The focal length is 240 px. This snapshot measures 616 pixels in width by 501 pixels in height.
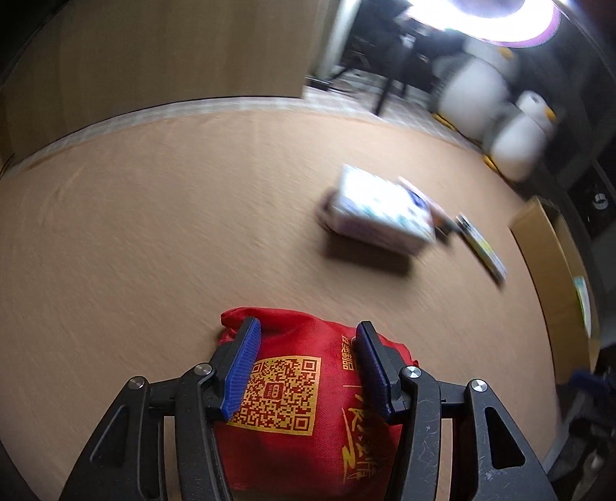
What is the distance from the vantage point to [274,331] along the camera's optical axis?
12.1 centimetres

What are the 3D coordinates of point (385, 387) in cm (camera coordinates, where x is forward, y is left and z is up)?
(7.0, -2.6, -4.3)

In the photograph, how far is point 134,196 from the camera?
0.550 feet

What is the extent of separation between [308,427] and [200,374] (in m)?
0.044

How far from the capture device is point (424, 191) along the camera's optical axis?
248 millimetres

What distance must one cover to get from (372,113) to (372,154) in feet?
0.446

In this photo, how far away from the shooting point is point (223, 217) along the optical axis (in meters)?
0.176

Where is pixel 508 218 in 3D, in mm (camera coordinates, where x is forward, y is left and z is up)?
(285, -329, 72)

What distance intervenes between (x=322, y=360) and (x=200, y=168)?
196 mm

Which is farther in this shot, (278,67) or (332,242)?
(278,67)

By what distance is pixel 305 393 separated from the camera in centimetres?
8.3

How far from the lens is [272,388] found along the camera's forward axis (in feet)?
0.286

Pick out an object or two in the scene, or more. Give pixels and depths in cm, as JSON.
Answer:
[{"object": "red cloth pouch", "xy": [308, 409], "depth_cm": 7.8}]

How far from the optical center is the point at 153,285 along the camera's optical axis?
140 millimetres

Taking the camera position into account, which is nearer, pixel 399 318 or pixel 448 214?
pixel 399 318

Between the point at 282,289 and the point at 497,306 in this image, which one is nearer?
the point at 282,289

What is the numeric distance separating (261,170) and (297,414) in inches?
7.80

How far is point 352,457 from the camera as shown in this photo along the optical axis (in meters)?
0.064
